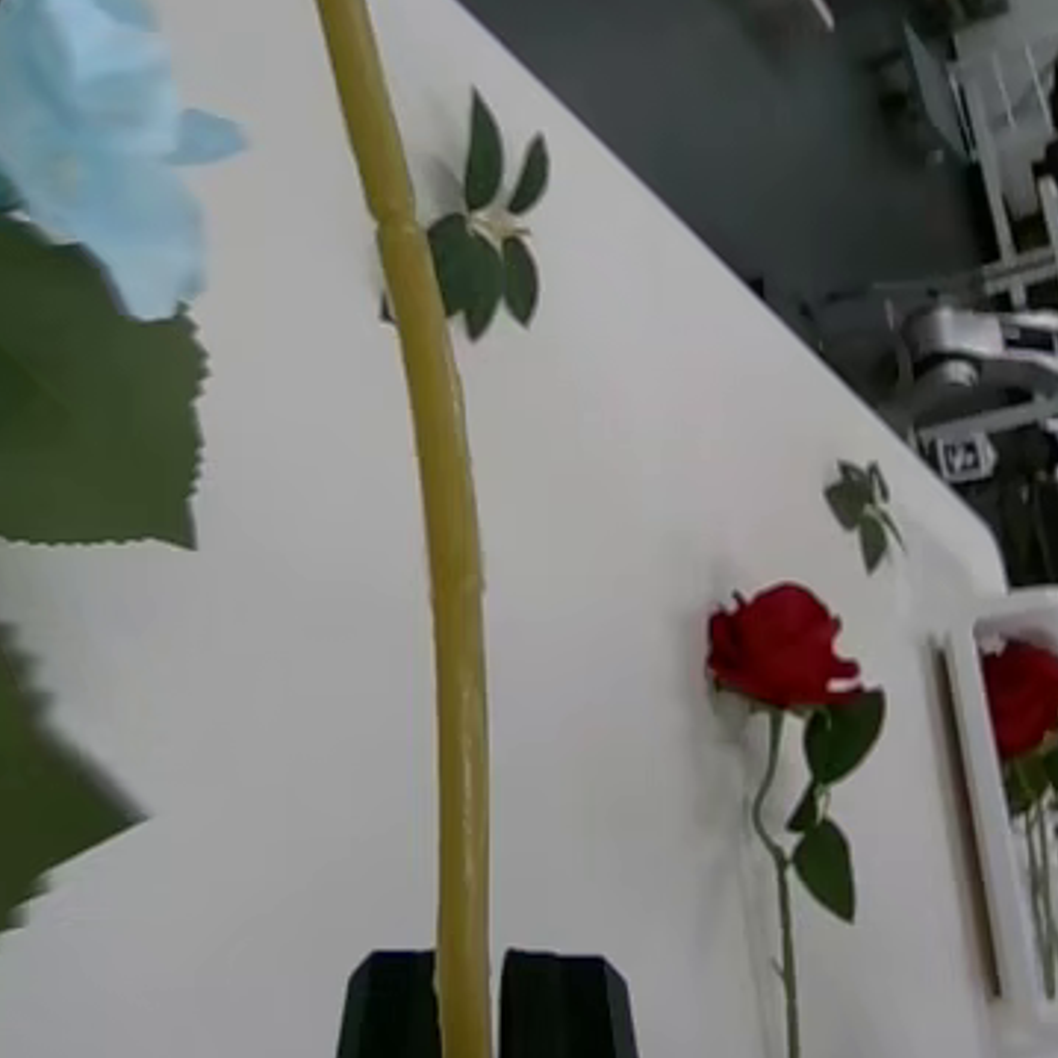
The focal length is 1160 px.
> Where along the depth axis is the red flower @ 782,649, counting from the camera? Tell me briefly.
The red flower @ 782,649 has a depth from the camera of 25.0in.
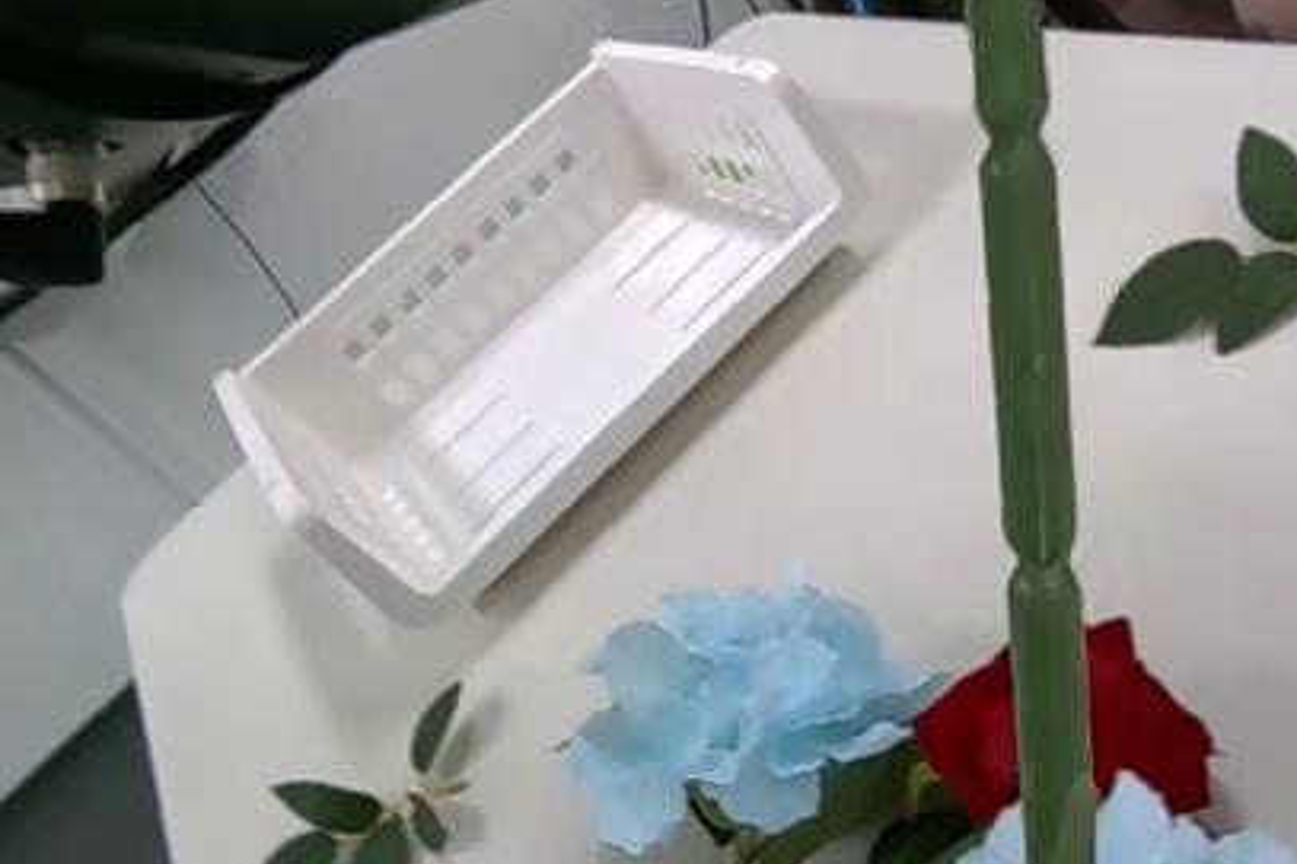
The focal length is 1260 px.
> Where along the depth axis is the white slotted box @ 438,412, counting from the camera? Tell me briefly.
The white slotted box @ 438,412 has a depth from the camera of 34.6in.
